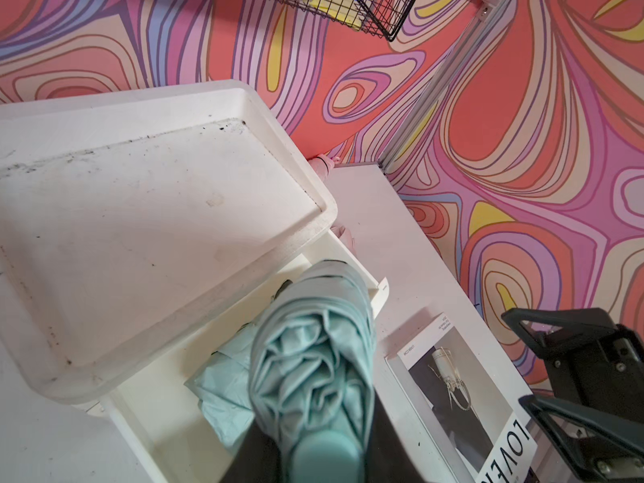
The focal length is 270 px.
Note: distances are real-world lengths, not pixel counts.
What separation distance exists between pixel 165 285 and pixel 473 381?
0.56m

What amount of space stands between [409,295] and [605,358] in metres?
0.40

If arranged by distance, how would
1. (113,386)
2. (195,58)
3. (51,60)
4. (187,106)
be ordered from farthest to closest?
(195,58) → (51,60) → (187,106) → (113,386)

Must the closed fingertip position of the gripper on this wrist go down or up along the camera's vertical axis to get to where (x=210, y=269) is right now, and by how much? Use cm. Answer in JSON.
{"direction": "up", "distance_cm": 2.7}

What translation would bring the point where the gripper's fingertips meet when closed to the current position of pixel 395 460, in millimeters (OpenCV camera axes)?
(17, -5, -37)

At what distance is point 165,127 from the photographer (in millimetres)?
277

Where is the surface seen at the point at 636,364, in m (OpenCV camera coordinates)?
(0.246, 0.090, 0.217)

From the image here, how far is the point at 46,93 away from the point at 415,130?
2.652 feet

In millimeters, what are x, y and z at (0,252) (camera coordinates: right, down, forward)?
(-204, 7, 167)

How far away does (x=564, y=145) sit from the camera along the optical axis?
1.801 ft

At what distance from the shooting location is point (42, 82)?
1.177 feet

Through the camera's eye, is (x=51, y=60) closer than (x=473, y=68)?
Yes

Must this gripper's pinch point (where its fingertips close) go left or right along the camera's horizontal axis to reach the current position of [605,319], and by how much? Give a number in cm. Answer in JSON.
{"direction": "right", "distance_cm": 23.6}

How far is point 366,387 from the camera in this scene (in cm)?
6.7

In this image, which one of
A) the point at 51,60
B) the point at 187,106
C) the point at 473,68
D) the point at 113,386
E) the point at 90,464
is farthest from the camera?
the point at 473,68

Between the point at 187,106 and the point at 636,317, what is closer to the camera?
the point at 187,106

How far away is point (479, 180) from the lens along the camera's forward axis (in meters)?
0.69

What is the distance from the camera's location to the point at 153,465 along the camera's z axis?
6.80 inches

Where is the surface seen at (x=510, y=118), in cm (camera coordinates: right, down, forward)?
(42.6, -26.0, 61.4)

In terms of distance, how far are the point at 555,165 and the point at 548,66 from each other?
0.19 meters

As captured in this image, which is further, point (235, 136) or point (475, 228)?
point (475, 228)

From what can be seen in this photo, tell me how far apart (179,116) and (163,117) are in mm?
17

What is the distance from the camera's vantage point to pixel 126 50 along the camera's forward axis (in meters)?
0.38

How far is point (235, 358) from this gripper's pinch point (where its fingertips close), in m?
0.16

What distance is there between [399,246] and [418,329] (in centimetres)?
20.7

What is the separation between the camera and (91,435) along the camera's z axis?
0.32m

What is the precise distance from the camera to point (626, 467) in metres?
0.19
